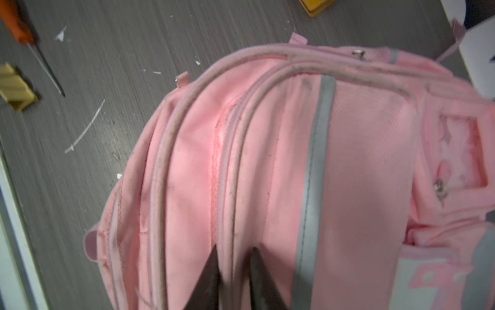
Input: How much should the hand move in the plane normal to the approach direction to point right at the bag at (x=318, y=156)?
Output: Move the gripper 45 mm to the right and 45 mm up.
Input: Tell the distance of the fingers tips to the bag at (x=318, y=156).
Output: About 67 mm straight-line.
